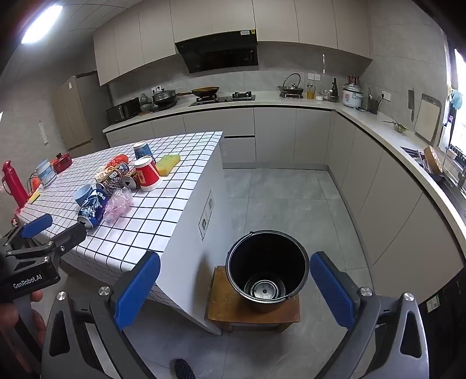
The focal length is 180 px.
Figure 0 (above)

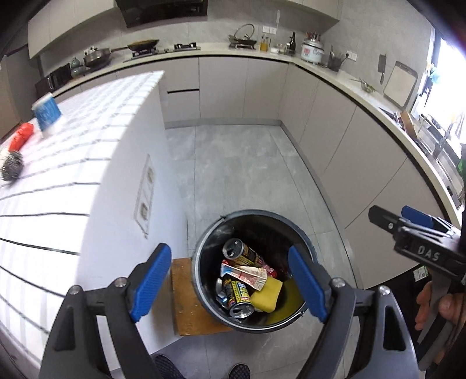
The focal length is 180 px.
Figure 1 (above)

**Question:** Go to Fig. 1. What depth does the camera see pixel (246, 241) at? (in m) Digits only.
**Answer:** 0.45

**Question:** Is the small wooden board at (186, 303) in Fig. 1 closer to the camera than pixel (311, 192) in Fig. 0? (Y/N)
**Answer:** Y

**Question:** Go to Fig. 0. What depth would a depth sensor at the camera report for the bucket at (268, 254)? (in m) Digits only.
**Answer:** 0.62

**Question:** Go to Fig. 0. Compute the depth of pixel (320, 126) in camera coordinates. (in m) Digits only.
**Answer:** 1.62

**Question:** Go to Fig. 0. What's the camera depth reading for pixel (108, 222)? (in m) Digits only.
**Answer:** 0.37

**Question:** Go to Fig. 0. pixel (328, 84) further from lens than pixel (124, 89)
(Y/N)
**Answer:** N

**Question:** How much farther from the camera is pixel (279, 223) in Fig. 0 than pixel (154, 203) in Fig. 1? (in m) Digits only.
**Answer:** 1.01

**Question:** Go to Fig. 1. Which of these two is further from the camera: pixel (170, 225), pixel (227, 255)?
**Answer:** pixel (170, 225)

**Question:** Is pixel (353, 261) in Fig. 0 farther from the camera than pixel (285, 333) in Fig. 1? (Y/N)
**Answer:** Y

